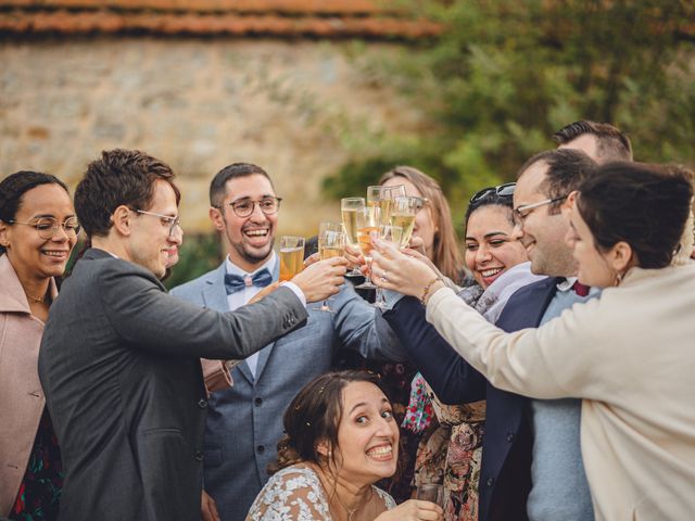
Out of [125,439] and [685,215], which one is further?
[125,439]

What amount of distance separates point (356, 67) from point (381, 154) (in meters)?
1.02

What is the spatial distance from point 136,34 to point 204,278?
527cm

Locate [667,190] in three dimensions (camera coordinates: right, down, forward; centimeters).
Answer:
(94, -21, 237)

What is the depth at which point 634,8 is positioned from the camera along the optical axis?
325 inches

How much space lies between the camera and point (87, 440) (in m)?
3.02

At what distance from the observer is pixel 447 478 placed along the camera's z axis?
323 centimetres

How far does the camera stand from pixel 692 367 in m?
2.33

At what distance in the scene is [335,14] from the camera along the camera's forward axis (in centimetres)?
888

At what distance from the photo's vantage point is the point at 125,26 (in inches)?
341

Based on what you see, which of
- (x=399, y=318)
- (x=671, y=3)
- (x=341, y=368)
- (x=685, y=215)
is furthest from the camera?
(x=671, y=3)

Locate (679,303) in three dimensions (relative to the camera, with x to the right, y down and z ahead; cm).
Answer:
(98, 13, 236)

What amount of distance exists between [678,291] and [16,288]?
289 cm

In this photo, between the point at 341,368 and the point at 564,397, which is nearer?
the point at 564,397

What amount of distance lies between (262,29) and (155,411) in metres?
6.47

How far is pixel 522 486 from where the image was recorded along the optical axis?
2744mm

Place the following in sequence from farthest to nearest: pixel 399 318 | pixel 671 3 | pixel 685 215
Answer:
pixel 671 3 > pixel 399 318 > pixel 685 215

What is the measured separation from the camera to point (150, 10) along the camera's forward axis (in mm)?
8758

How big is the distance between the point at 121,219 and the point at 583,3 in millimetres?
6679

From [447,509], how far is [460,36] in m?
6.47

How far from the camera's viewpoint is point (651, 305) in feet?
7.73

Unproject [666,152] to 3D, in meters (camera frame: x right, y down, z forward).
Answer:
(3.25, -1.10, 8.16)

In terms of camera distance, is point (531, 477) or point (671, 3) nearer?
point (531, 477)
